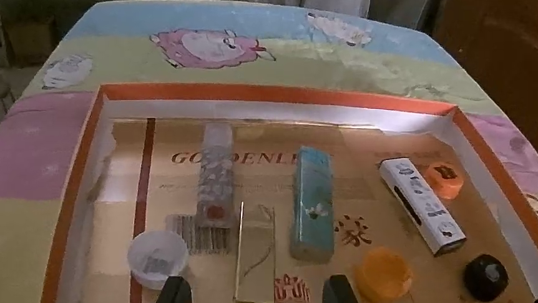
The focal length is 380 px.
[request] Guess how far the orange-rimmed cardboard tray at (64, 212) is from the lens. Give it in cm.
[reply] 17.8 centimetres
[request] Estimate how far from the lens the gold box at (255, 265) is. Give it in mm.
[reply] 183 millimetres
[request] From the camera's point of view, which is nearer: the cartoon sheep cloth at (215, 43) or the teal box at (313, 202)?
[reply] The teal box
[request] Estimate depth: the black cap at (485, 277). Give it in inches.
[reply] 8.0 inches
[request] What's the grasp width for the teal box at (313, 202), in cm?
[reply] 2.4 centimetres
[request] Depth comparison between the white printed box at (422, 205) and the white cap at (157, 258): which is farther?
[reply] The white printed box
